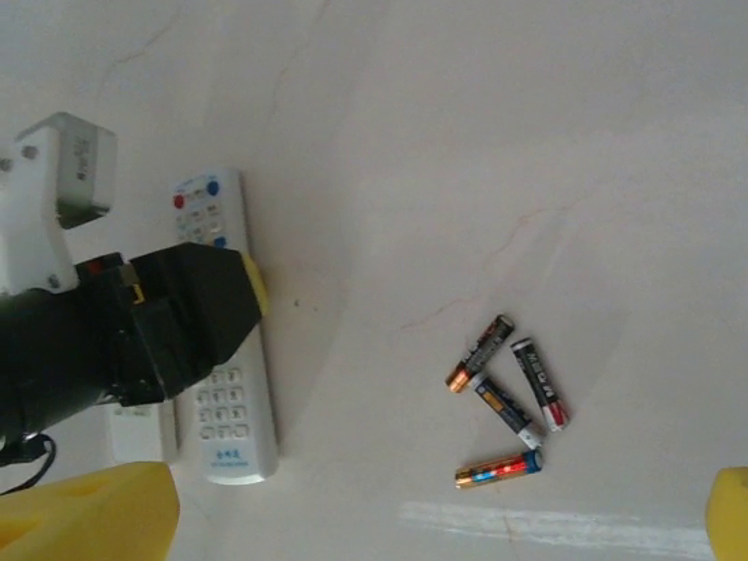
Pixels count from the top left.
To nest the white remote at column 232, row 400 onto the battery at column 526, row 354, which horizontal direction must the white remote at column 232, row 400 move as the camera sees it: left or right?
[1] right
[2] left
1
If the white remote at column 232, row 400 started tipping sideways toward the battery at column 526, row 354, which side of the white remote at column 232, row 400, left or right as the camera sees it, would need a brace?
[1] right
[2] left
1
